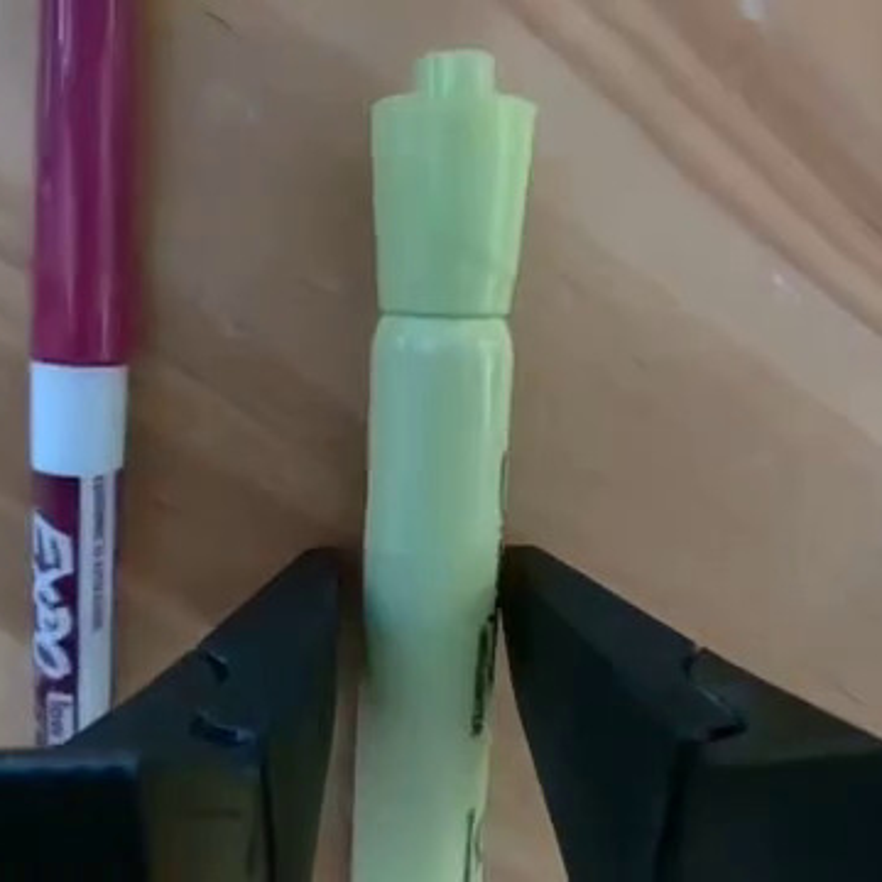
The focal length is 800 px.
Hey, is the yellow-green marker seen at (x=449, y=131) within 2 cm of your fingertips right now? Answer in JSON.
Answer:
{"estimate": false}
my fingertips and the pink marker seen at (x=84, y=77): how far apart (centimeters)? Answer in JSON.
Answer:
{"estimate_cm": 7.5}
